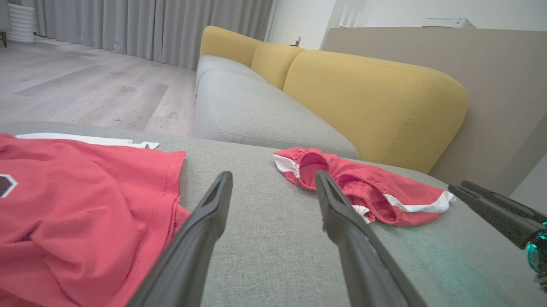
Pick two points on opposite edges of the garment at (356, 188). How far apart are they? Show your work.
Physical size ≈ 29.3 cm
Edges: (274, 160), (438, 217)
Apparent size = sqrt((438 - 274)^2 + (217 - 160)^2) = 174 px
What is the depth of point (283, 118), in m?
0.729
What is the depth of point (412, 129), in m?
0.701
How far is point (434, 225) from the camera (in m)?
0.337
